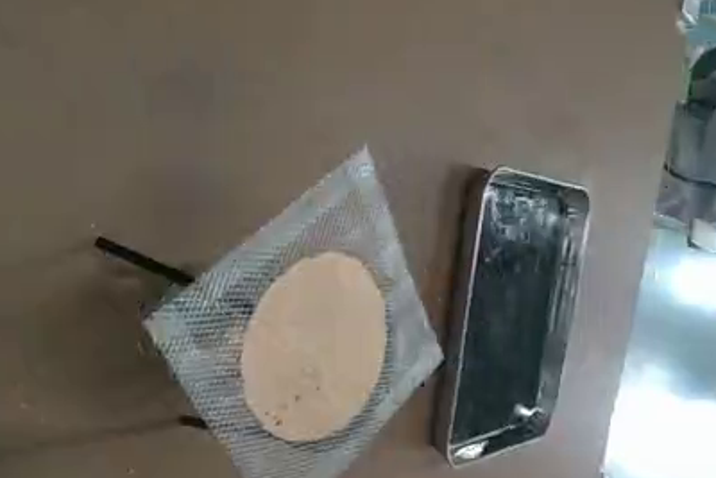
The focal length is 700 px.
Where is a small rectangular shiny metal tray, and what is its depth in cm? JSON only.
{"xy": [523, 222], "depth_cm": 65.1}
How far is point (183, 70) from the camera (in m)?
0.362
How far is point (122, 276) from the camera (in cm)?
36.0
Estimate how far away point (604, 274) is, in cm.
81.6
